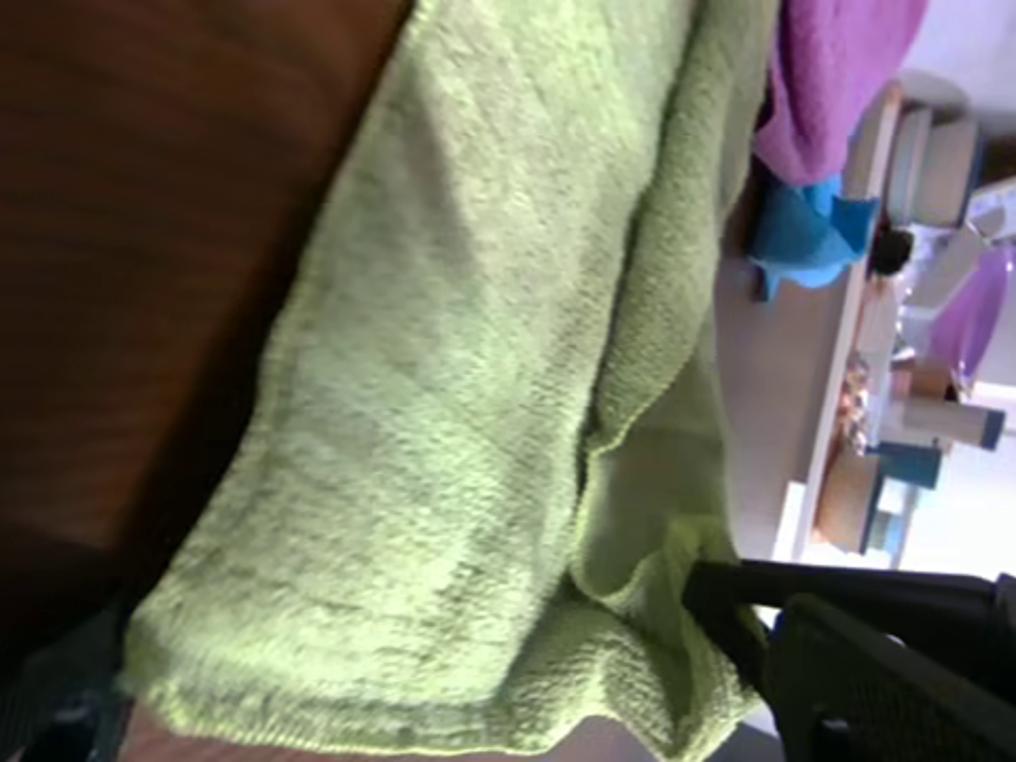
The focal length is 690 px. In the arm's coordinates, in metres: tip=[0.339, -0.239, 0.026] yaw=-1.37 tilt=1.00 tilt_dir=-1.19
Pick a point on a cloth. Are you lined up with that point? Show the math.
Cloth: at (413, 602)
Spot straight below the gripper: (266, 552)
Offset right in the picture: about 0.039 m
Offset up in the picture: about -0.031 m
Picture right, in the arm's axes = (cos(yaw), sin(yaw)) = (cos(-1.37), sin(-1.37)) = (0.199, -0.980)
Picture up, in the arm's axes = (-sin(yaw), cos(yaw)) = (0.980, 0.199)
Move = offset right * picture right + offset up * picture up = 0.039 * (0.199, -0.980) + (-0.031) * (0.980, 0.199) = (-0.023, -0.044) m
Target = tip + move = (0.339, -0.239) + (-0.023, -0.044) = (0.316, -0.283) m
Length of the move = sqrt((-0.023)^2 + (-0.044)^2) = 0.050 m
Lined up (within 0.02 m)? 0.050 >= 0.02, so no
